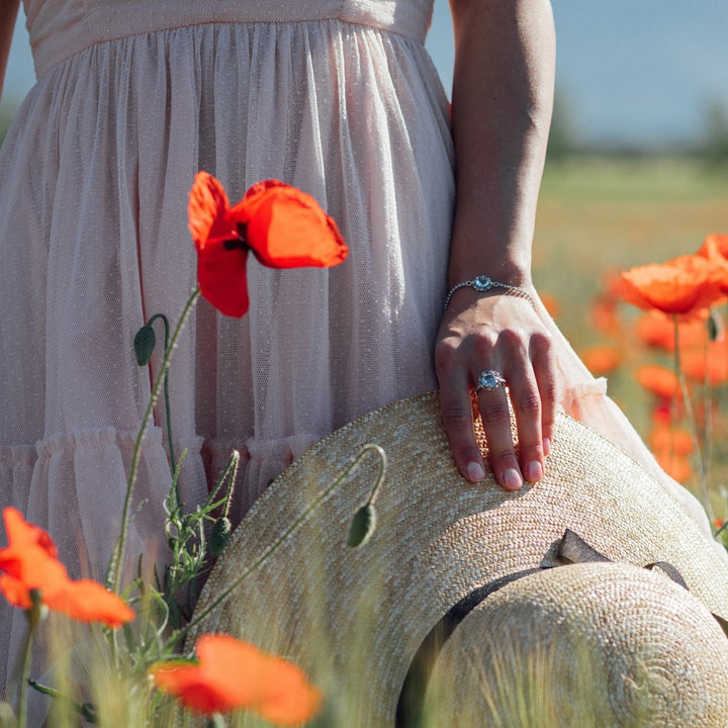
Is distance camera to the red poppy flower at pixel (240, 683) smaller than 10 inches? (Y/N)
N

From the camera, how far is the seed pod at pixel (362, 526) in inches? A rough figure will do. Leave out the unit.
31

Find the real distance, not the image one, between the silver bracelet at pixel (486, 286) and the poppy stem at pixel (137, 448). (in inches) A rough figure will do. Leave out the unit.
16

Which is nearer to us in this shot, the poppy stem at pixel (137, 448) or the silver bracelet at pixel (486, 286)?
poppy stem

